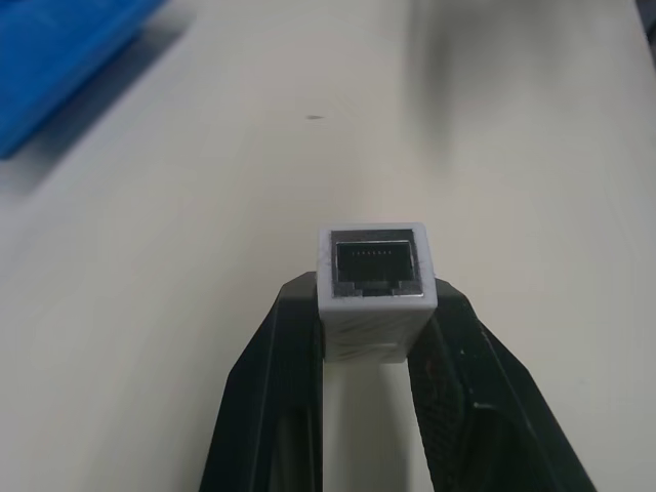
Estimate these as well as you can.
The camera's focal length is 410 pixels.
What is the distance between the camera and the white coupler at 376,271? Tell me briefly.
About 0.073 meters.
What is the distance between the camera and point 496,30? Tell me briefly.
About 0.221 meters.
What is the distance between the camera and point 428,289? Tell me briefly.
About 0.073 meters.
